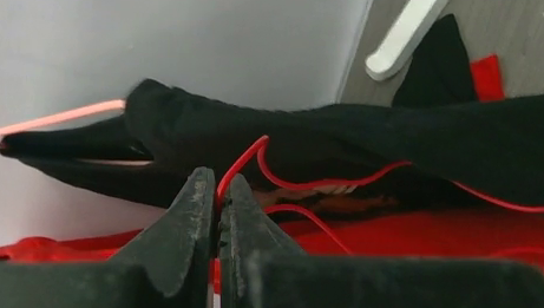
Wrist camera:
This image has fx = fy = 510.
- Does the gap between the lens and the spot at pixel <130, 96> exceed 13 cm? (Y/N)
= Y
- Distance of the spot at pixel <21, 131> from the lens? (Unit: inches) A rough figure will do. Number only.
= 14
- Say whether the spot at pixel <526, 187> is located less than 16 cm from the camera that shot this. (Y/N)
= N
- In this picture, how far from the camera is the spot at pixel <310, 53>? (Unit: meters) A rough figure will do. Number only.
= 0.65
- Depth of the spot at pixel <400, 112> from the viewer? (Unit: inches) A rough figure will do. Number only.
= 8
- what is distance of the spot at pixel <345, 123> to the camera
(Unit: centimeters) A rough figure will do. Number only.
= 20
